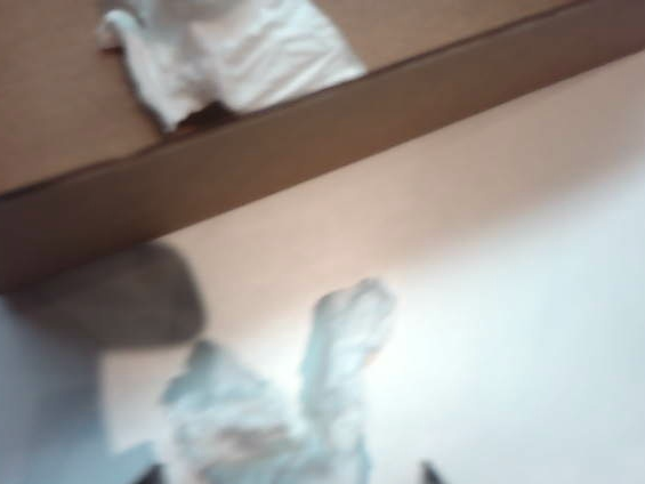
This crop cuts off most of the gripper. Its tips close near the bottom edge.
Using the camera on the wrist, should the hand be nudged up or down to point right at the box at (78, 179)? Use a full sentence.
Going by the hand-eye camera, the hand must shift toward the box up.
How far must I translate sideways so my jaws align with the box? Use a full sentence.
The side offset from the fingertips to the box works out to 2.2 centimeters to the left.
